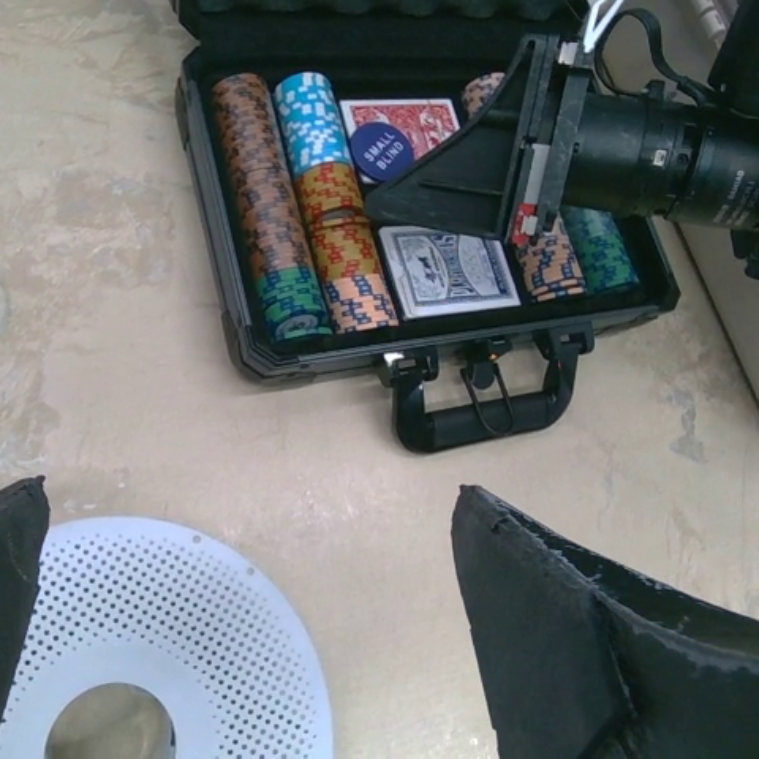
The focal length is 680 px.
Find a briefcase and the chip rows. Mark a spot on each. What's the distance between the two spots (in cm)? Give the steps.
Briefcase: pixel (318, 351), depth ≈ 38.9 cm
Chip rows: pixel (271, 190), depth ≈ 41.0 cm
Gap across the image ≈ 10.2 cm
Depth gap = 41.0 - 38.9 = 2.1 cm
Distance = √(gap across the image² + depth gap²) = √(10.2² + 2.1²) = 10.4 cm
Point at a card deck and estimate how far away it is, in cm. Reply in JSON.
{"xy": [429, 114], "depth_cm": 48.9}
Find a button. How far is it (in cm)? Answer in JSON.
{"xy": [381, 152], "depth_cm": 46.4}
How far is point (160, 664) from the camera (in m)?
0.301
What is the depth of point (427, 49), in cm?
47.1
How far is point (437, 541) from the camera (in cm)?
42.5
